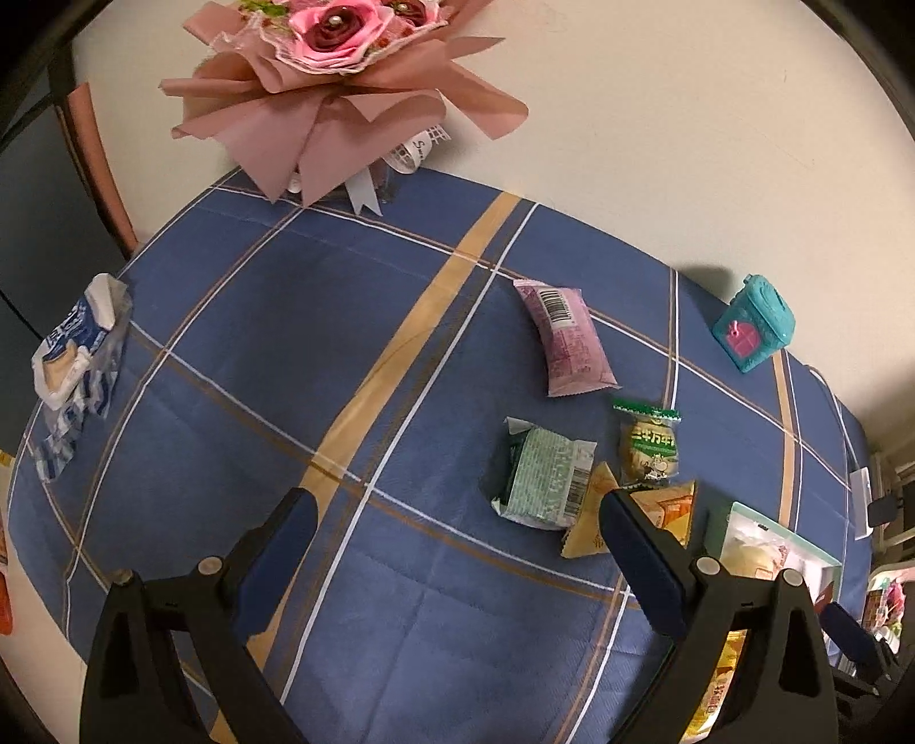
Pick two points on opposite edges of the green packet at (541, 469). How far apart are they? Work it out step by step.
Actual size ≈ 6.3 cm
Opposite edges: (528, 526), (551, 431)
Size in pixels = √((551 − 528)² + (526 − 431)²) = 98 px
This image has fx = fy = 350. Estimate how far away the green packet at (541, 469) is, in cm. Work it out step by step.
Distance from the camera = focal length × actual size / size in pixels = 350 × 6.3 / 98 = 22.5 cm
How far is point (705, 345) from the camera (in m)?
0.32
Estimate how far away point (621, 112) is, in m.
0.25
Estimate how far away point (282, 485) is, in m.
0.21
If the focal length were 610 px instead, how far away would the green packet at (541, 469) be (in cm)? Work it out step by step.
Distance from the camera = focal length × actual size / size in pixels = 610 × 6.3 / 98 = 39.2 cm
